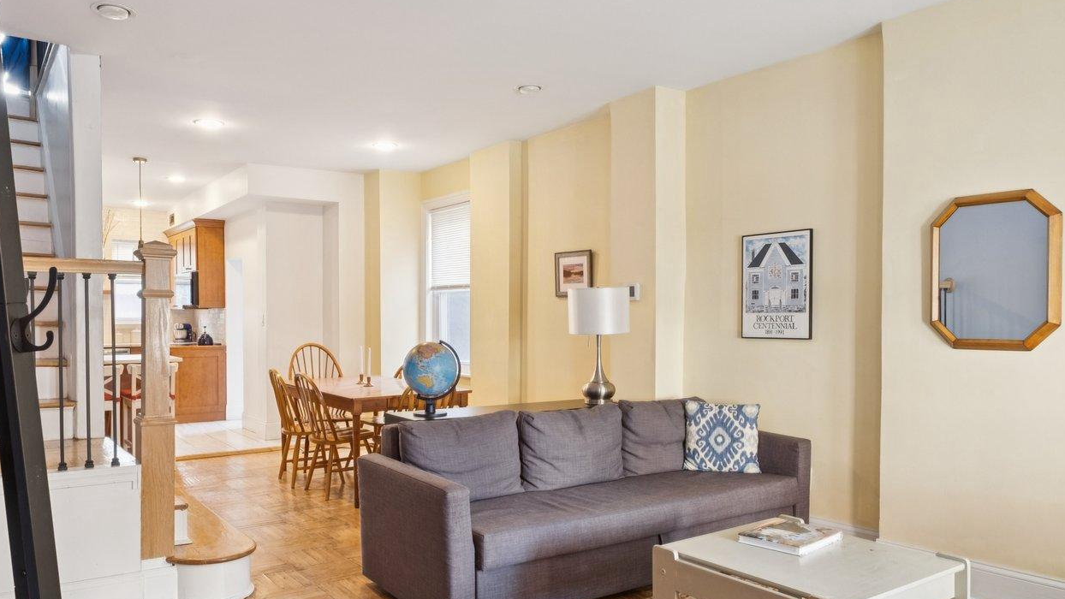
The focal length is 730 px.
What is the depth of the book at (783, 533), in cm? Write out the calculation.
Edges: (746, 525), (831, 545)
Real span ≈ 31.6 cm
Apparent span = √((831 - 746)² + (545 - 525)²) = 87 px
Distance = focal length · real span / apparent span = 730 · 31.6 / 87 = 265.1 cm
